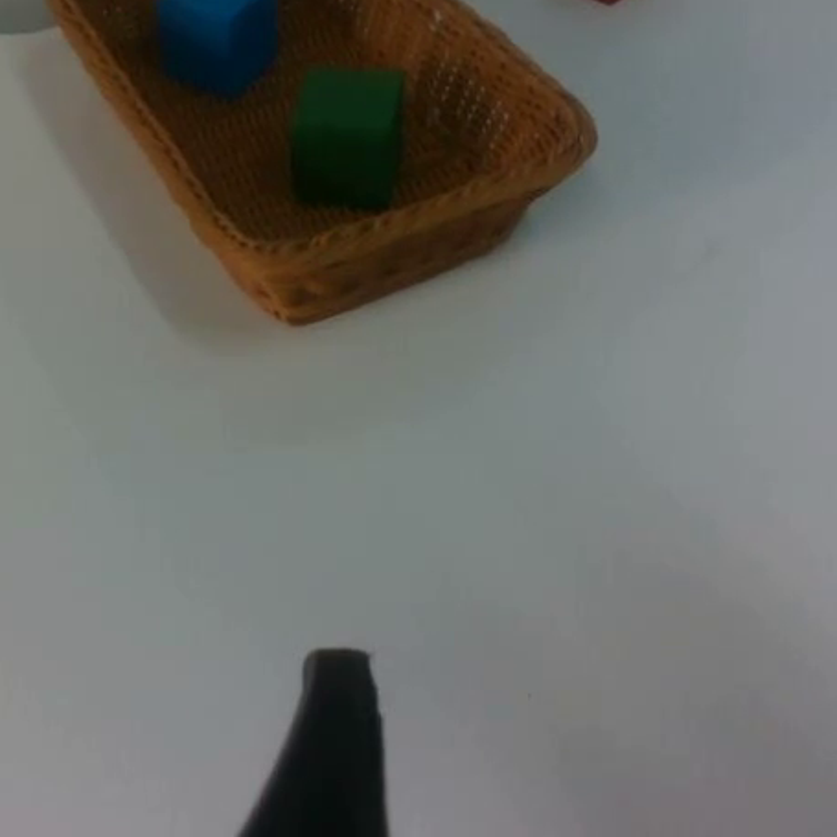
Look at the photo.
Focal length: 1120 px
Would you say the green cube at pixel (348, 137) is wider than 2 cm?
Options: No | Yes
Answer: Yes
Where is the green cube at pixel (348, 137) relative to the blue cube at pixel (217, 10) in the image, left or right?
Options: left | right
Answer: right
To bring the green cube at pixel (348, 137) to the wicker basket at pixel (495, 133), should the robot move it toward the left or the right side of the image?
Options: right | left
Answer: right
